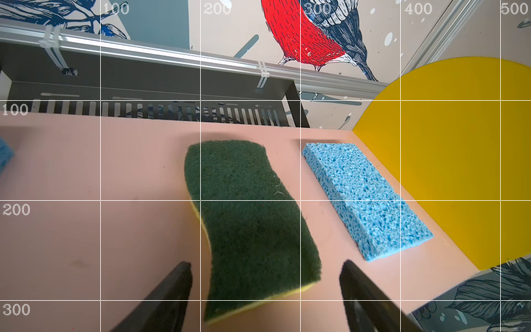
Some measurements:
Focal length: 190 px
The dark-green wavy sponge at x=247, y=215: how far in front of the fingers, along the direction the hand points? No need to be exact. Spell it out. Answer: twenty-seven millimetres
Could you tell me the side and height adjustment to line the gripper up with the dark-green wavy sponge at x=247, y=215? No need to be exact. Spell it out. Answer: left eleven millimetres, up nine millimetres
